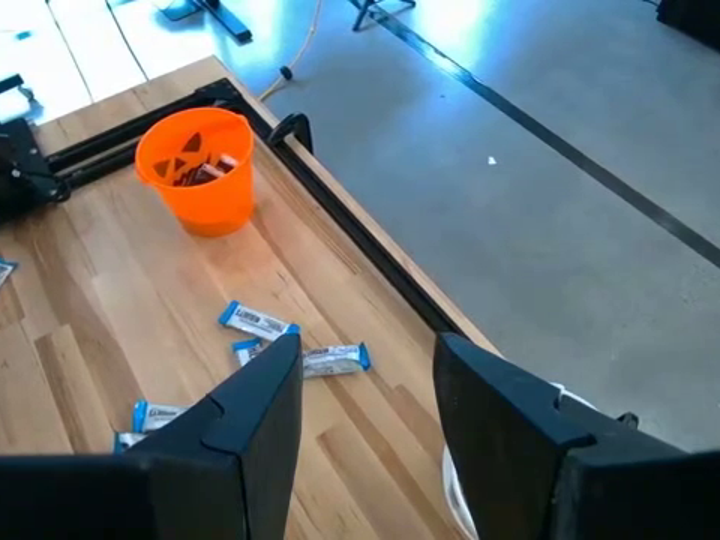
Tell me the distance from the viewpoint to the spot at (291,134).
=> 0.76 m
How much is the distance from the spot at (23,371) to the spot at (528,465)?
=> 0.65 m
Check: the spot at (555,365) nearer than 0.99 m to camera? Yes or no?
=> No
